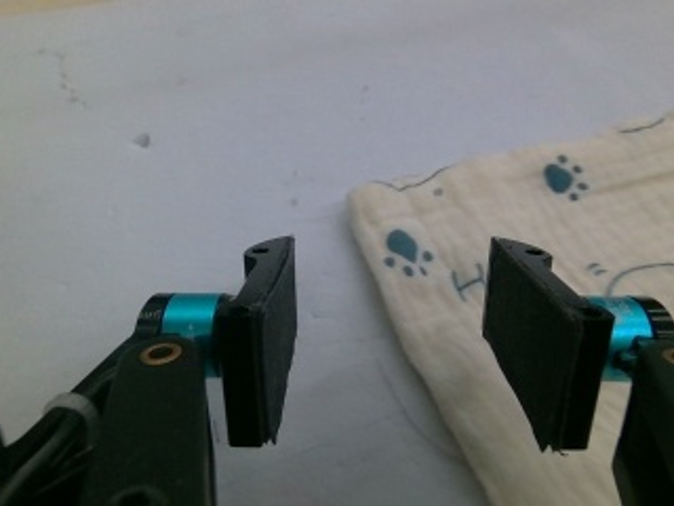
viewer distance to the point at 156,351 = 6.8 centimetres.
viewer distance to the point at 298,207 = 15.0 centimetres.
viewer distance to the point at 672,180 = 16.5 centimetres.
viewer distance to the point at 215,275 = 13.5 centimetres.
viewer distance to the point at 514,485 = 10.8 centimetres.
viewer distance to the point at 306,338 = 12.6 centimetres.
